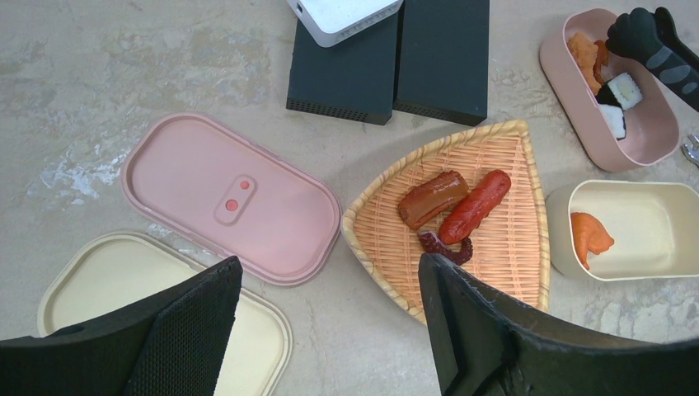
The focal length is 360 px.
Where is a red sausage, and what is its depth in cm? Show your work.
Position in the image: (471, 210)
Opposite edges: (465, 199), (484, 217)
Apparent size = sqrt((484 - 465)^2 + (217 - 199)^2) = 26 px
Real size: about 2.5 cm
Distance from the camera = focal length * real size / apparent size = 360 * 2.5 / 26 = 34.6 cm
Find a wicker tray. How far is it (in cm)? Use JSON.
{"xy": [508, 264], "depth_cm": 35.6}
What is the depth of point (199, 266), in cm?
29.7
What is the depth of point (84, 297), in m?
0.27
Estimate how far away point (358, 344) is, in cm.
32.0
